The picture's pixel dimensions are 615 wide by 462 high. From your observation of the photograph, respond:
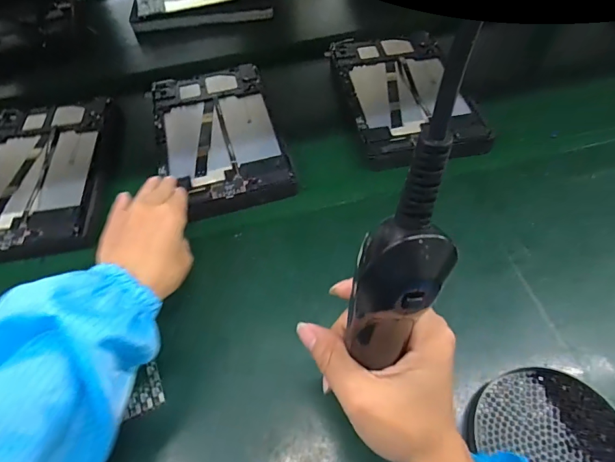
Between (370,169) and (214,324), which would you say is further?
(370,169)

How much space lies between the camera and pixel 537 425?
12.18 inches

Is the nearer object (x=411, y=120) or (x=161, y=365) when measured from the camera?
(x=161, y=365)

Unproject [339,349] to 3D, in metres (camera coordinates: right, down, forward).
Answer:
(0.018, 0.068, 0.228)

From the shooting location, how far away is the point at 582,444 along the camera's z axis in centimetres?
29.9

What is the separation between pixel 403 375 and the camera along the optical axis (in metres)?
0.22

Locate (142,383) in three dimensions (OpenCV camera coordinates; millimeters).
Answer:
(-142, 131, 343)

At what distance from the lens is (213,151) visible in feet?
1.57

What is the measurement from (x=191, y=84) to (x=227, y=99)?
6.5 cm

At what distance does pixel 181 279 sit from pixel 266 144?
0.20m

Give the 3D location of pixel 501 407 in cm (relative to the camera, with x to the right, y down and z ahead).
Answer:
(15.5, 14.0, 31.8)

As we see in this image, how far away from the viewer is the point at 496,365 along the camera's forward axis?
1.107 ft

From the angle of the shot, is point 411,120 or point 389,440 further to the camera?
point 411,120

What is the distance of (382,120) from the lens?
492 millimetres

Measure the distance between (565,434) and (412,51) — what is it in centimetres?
49.1

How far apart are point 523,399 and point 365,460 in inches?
5.30

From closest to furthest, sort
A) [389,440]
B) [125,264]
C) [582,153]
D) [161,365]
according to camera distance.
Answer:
[389,440] < [125,264] < [161,365] < [582,153]

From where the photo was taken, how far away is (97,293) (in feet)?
0.94

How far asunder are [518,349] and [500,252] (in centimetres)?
10.2

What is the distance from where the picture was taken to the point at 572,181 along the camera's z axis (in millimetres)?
453

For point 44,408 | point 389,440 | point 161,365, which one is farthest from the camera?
point 161,365

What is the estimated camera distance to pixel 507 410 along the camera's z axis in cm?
31.7

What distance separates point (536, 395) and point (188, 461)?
28.5cm
